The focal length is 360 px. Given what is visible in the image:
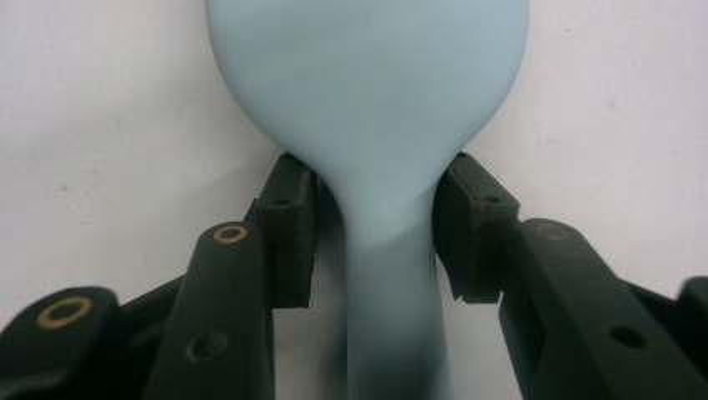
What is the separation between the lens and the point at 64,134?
0.109m

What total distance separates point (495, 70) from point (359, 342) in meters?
0.069

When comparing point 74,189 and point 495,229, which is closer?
point 495,229

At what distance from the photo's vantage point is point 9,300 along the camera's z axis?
10.5 centimetres

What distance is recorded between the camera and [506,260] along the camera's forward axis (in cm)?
7.3

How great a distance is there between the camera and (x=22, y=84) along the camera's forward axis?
10.9 centimetres

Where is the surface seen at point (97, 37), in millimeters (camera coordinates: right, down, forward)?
(-79, -50, 111)

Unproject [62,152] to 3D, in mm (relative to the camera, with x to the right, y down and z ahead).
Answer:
(-88, -14, 108)

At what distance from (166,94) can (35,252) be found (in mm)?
61

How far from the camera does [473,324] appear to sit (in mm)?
109

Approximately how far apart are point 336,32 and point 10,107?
0.106 metres

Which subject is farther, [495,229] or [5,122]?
[5,122]

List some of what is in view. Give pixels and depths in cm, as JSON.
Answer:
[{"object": "hairbrush", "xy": [368, 75], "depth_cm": 7.8}]

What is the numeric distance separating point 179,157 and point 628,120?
141mm

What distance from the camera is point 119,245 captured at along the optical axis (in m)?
0.107

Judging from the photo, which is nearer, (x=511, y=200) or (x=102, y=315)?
(x=102, y=315)

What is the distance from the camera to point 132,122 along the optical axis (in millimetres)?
110

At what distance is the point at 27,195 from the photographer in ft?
0.352
